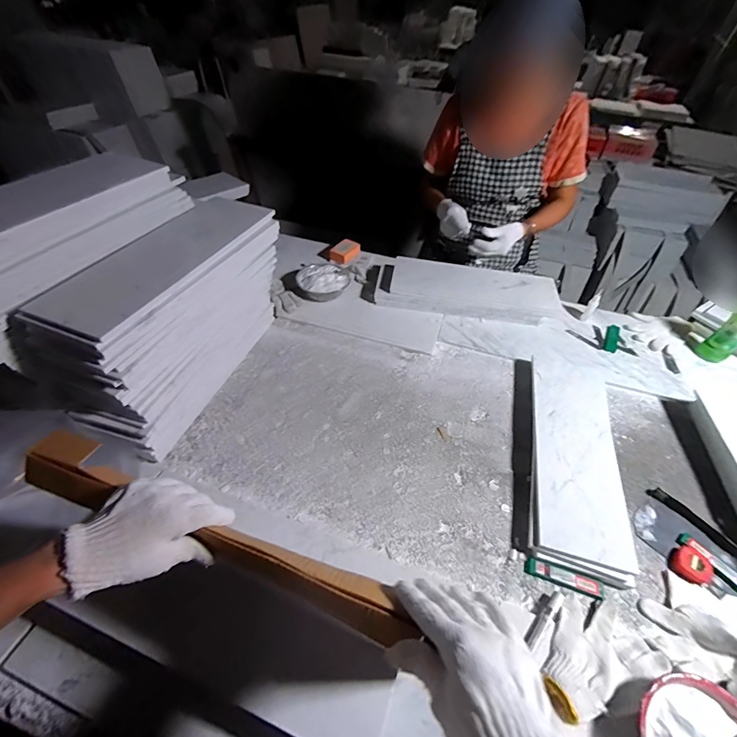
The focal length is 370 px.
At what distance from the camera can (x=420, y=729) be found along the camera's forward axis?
18.13 inches

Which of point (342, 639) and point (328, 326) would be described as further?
point (328, 326)

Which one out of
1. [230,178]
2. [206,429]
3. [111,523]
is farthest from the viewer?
[230,178]

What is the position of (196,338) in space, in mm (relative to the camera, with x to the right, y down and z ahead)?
(-329, -58, 707)

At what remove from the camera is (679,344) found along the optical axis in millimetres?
1008

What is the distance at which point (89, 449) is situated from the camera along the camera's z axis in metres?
0.441

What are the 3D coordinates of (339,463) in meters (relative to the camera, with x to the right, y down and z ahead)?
(-0.057, 0.185, 0.725)

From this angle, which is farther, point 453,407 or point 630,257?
point 630,257

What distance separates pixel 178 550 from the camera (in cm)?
37.1

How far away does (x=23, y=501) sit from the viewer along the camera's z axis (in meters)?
0.640

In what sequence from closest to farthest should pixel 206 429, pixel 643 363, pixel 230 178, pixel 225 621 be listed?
1. pixel 225 621
2. pixel 206 429
3. pixel 643 363
4. pixel 230 178

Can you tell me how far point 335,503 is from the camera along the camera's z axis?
670 mm

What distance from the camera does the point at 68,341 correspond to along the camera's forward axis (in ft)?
1.754

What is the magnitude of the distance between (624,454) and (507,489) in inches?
11.32

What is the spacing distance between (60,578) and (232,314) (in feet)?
1.885

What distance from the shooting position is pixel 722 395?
89.4 centimetres

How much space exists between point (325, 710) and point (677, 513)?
2.238 feet

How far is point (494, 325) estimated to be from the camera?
1012 mm

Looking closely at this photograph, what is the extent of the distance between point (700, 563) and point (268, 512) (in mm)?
735

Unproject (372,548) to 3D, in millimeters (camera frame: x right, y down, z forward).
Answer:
(6, 301, 619)

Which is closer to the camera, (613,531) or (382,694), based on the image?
(382,694)

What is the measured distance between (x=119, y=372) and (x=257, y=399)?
29.8 centimetres

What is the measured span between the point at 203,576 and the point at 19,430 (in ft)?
1.512
